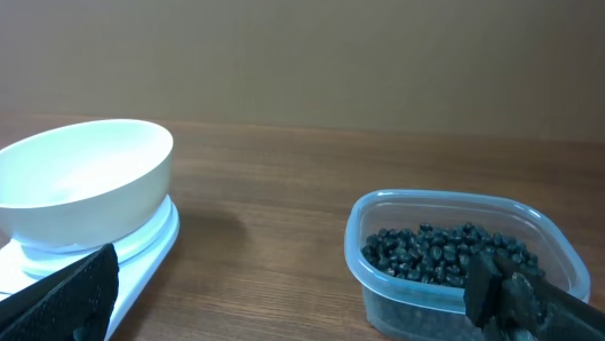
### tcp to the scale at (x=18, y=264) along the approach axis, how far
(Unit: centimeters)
Still 17.3 centimeters.

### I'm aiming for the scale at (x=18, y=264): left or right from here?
Left, judging by the image.

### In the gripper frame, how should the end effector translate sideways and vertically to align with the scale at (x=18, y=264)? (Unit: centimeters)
Move the gripper 24.7 centimeters left and 16.8 centimeters down.

